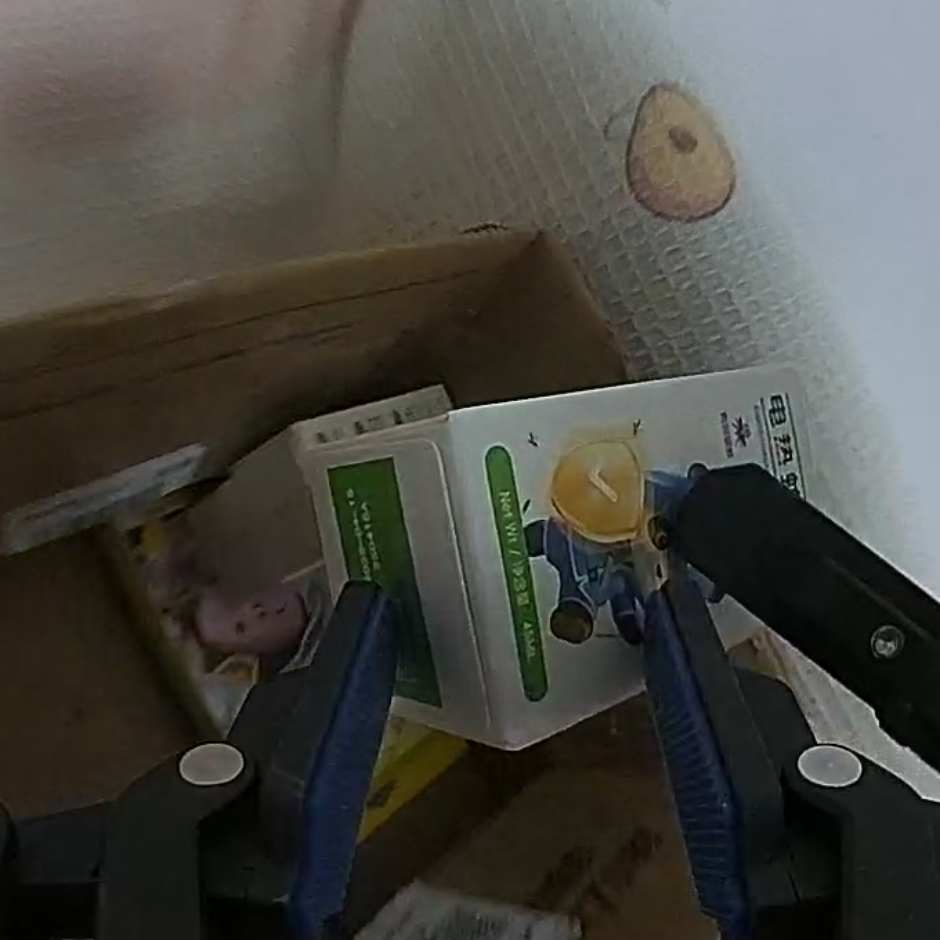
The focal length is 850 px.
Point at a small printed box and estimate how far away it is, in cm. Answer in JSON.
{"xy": [508, 650], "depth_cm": 11.7}
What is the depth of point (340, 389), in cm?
32.3
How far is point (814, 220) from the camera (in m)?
0.400
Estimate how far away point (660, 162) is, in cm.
34.8
